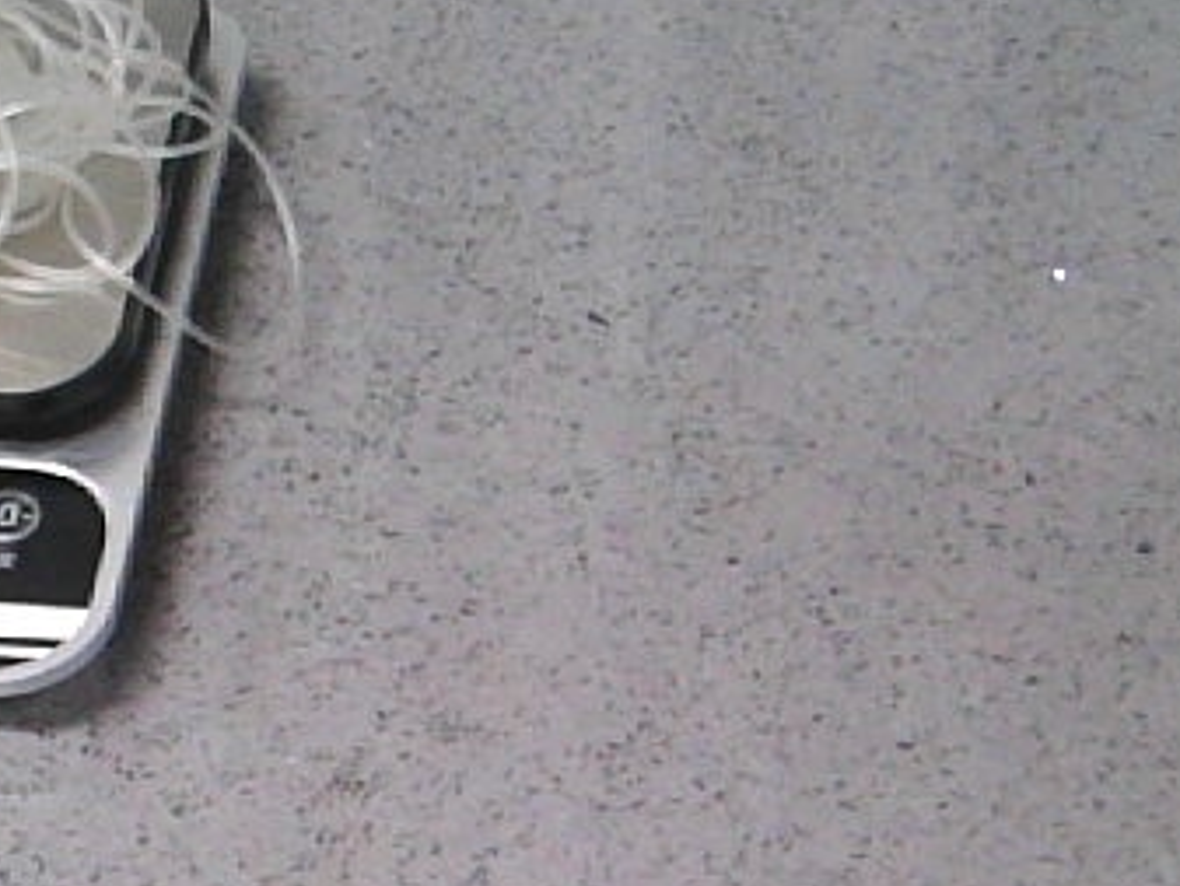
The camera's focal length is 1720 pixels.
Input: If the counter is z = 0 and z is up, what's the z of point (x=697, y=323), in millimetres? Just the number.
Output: 0
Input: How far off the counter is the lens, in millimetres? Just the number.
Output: 271
